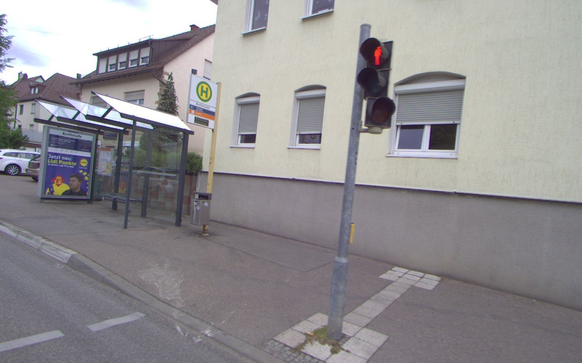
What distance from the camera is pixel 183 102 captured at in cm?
2109

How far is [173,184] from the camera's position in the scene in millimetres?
11127

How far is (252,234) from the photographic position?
8324mm

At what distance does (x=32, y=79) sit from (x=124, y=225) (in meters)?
74.3

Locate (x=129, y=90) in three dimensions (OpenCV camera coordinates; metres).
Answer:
(-10.30, -5.59, 21.89)

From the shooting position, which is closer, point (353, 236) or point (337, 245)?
point (353, 236)

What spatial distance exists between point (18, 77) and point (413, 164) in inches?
3202

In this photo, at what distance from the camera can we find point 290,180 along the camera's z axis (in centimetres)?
813

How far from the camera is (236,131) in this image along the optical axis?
9.75m

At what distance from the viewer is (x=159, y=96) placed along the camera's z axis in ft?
61.1

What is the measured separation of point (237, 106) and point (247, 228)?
11.2 ft

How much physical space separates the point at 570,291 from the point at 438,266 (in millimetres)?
1895

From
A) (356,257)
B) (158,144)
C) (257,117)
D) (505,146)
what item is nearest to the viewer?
(505,146)

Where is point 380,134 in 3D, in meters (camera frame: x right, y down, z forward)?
(0.91, -0.46, 3.33)

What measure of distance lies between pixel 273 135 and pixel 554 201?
6024 mm

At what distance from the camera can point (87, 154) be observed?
1076 cm

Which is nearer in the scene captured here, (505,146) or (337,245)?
(505,146)

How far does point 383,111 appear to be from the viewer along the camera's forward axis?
3.30 meters

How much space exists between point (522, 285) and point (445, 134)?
675 cm

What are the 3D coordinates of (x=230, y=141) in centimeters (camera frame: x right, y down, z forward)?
(-173, -110, 969)

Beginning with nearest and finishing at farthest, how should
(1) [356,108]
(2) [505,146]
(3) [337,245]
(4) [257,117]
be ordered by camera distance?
(1) [356,108]
(2) [505,146]
(3) [337,245]
(4) [257,117]

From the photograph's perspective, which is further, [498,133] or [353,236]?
[498,133]

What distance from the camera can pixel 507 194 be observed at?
17.7 feet
